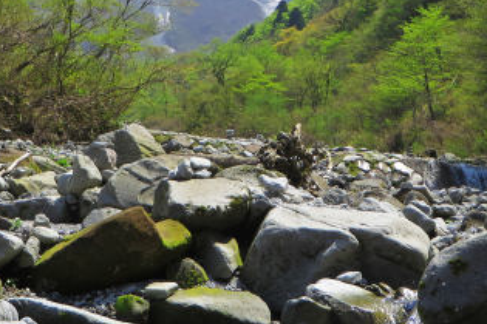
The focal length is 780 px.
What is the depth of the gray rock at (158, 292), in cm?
716.4
